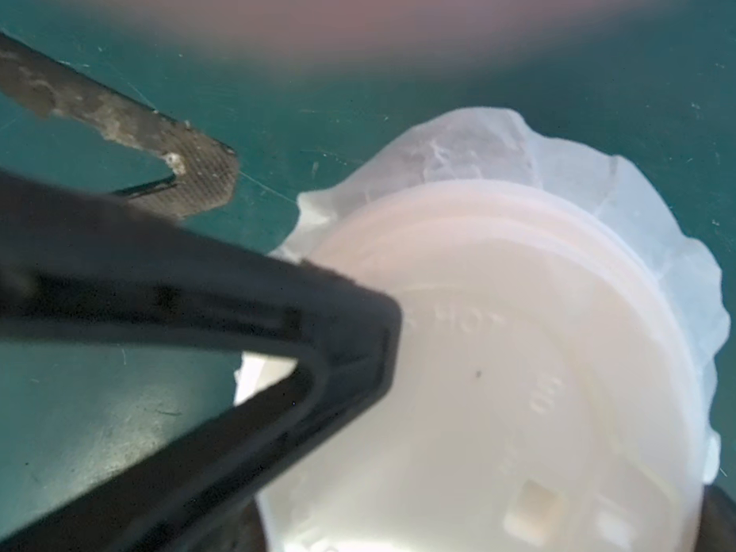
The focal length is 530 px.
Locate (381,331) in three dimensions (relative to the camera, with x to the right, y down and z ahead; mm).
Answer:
(3, 7, 81)

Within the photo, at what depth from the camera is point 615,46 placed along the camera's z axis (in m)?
0.253

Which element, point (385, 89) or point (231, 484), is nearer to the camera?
point (231, 484)

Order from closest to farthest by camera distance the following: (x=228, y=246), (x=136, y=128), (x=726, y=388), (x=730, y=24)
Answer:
(x=228, y=246) → (x=136, y=128) → (x=730, y=24) → (x=726, y=388)

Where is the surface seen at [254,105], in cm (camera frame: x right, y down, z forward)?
(-5.5, -8.2, 28.1)

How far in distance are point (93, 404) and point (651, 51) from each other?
13.19 inches

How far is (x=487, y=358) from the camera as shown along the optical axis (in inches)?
3.45

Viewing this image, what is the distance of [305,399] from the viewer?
0.248ft

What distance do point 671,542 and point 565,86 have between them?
0.228 metres

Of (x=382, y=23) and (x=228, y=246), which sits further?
(x=382, y=23)

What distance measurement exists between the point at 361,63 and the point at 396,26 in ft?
0.083

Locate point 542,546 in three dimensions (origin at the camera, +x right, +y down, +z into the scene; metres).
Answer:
(0.029, 0.042, 0.088)

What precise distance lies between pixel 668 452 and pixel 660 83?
0.234 meters

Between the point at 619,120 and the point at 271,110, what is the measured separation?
0.591 ft

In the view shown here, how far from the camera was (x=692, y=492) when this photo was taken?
0.269ft

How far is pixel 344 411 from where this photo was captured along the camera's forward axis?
82mm

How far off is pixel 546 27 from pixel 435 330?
0.742ft

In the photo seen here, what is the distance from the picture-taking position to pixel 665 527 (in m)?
0.082

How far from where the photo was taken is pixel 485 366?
3.45 inches

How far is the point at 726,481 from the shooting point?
27.1 cm

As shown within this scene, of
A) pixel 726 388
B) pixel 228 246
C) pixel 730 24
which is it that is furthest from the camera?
pixel 726 388

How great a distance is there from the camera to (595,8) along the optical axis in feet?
0.828

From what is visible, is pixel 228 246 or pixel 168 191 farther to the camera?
pixel 168 191
